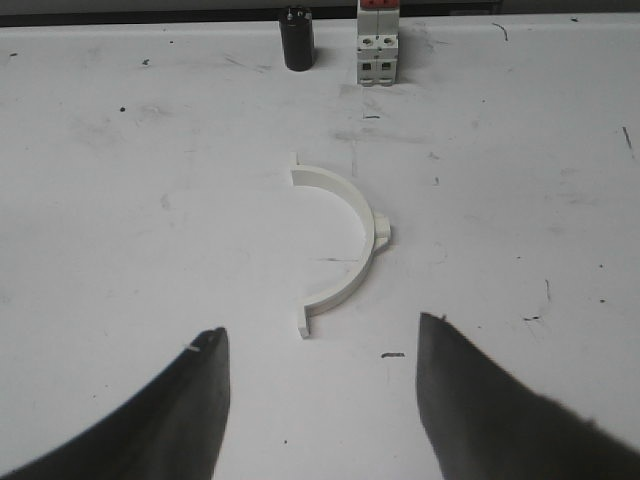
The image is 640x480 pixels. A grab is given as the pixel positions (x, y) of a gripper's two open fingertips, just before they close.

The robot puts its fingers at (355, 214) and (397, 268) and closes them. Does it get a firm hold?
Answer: No

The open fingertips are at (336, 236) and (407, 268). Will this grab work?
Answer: Yes

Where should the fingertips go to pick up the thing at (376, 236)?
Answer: [[349, 240], [404, 235]]

